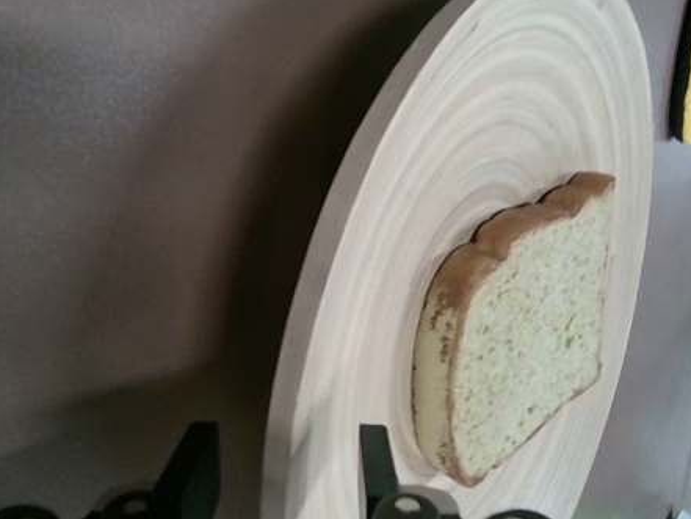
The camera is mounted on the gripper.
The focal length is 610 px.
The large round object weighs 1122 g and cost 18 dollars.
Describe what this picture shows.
A thick piece of bread with a brown crust rests on a pale round plate, with black gripper fingers at the edge of the view.
Which is further off, the bread at column 524, row 323 or the surface at column 196, row 326?
The bread at column 524, row 323.
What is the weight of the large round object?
1122 g
How far from the camera would you say the plate at column 508, row 137 is? Say it as you would aloud.
Twenty-five centimetres.
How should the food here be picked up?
Gently, without squashing it
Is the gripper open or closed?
Open
Given the surface at column 5, row 369 and the surface at column 436, row 60, return the one farther from the camera.
The surface at column 436, row 60.
Is the surface at column 365, row 500 in excess of 24 centimetres from the lens? Write 1 for yes and 0 for no.
0
